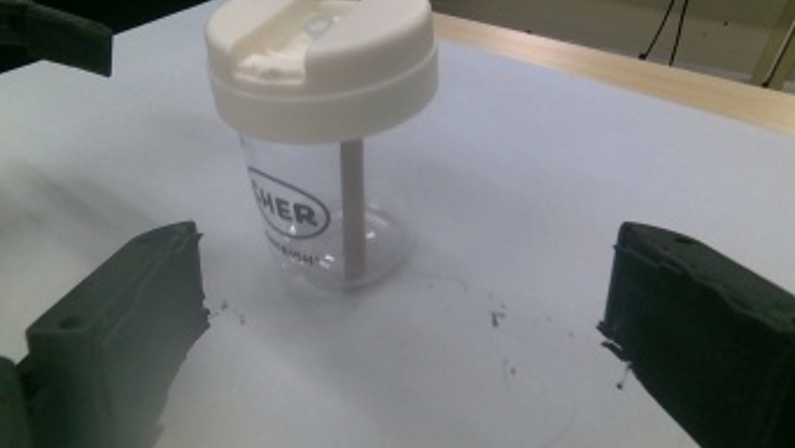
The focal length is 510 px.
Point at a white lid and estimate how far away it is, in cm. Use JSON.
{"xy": [322, 61], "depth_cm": 15.0}
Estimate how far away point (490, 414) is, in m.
0.179
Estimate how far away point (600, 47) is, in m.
1.392
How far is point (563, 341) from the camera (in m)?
0.200
